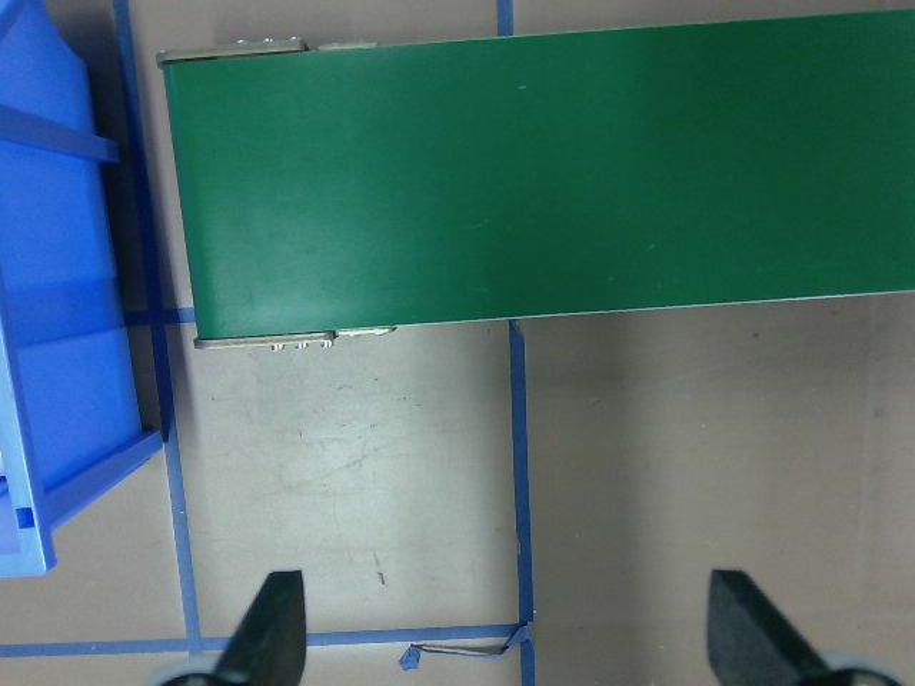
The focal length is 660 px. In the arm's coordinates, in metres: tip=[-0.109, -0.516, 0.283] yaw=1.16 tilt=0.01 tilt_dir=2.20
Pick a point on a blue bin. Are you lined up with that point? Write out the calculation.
Blue bin: at (72, 435)
Where the gripper would land: (480, 385)
Error right in the image ≈ -0.229 m
Error up in the image ≈ -0.009 m
Image right, in the arm's axes = (cos(yaw), sin(yaw)) = (cos(1.16), sin(1.16)) = (0.399, 0.917)
Image up, in the arm's axes = (-sin(yaw), cos(yaw)) = (-0.917, 0.399)
Move = error right × image right + error up × image up = -0.229 × (0.399, 0.917) + (-0.009) × (-0.917, 0.399) = (-0.083, -0.214) m
New position = tip + move = (-0.109, -0.516) + (-0.083, -0.214) = (-0.192, -0.730) m
Length of the move = √((-0.083)² + (-0.214)²) = 0.230 m
Lined up (within 0.02 m)? 0.230 ≥ 0.02, so no
